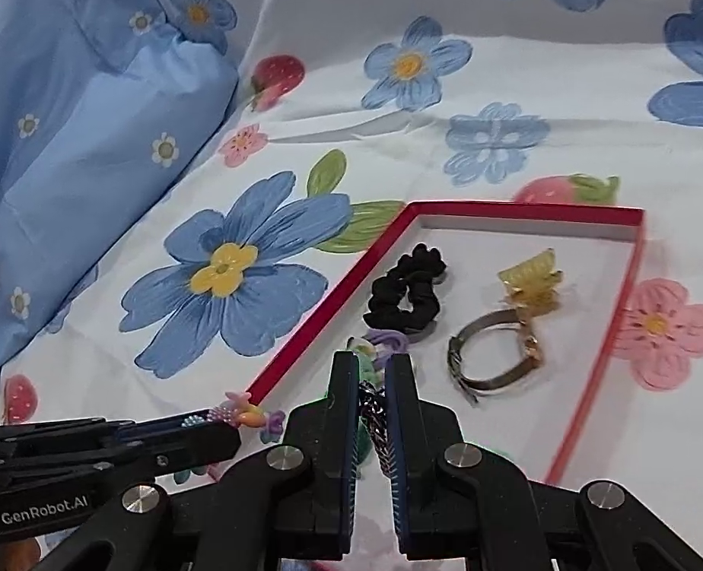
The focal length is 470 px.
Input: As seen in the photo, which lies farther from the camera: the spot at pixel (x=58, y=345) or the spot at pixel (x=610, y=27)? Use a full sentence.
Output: Between the spot at pixel (x=58, y=345) and the spot at pixel (x=610, y=27), the object deeper in the scene is the spot at pixel (x=58, y=345).
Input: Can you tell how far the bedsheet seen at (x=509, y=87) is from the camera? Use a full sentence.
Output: The estimated depth of the bedsheet seen at (x=509, y=87) from the camera is 44.1 cm.
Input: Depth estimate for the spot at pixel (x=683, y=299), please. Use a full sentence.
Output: The camera's distance to the spot at pixel (x=683, y=299) comes out to 24.0 cm.
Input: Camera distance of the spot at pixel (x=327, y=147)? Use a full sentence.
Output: As far as I can tell, the spot at pixel (x=327, y=147) is 55.1 cm from the camera.
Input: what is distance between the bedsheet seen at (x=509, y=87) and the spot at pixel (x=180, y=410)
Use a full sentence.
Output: Measured point to point, the bedsheet seen at (x=509, y=87) and the spot at pixel (x=180, y=410) are 44.4 cm apart.
